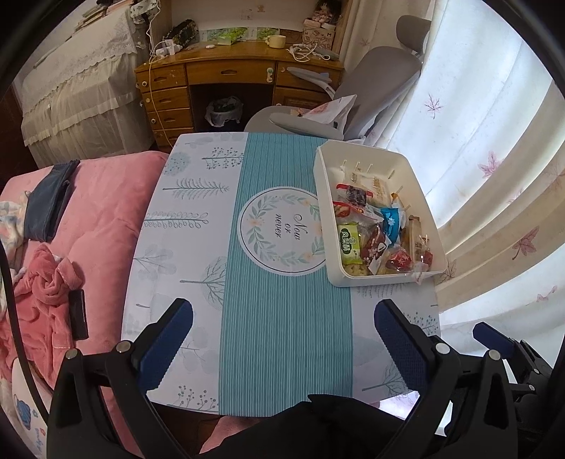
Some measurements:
measured depth of the green packet at <348, 245>	0.36 m.
the pink bed at <95, 226> distance to camera	0.53 m.
closer: the white plastic bin at <326, 218> or the wooden desk at <229, 71>	The white plastic bin.
which farther the grey office chair at <370, 81> or point <346, 186>	The grey office chair at <370, 81>.
closer one (the blue packet at <390, 220>, point <108, 201>)	The blue packet at <390, 220>.
